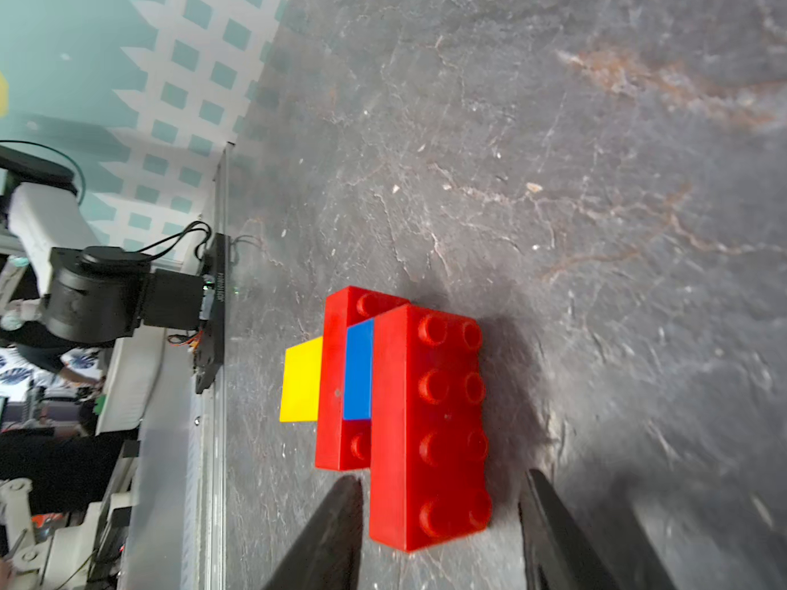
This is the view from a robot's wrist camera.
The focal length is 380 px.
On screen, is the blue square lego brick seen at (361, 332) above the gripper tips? Yes
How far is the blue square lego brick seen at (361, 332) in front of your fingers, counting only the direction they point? ~5.3cm
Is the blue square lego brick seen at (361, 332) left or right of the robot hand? Left
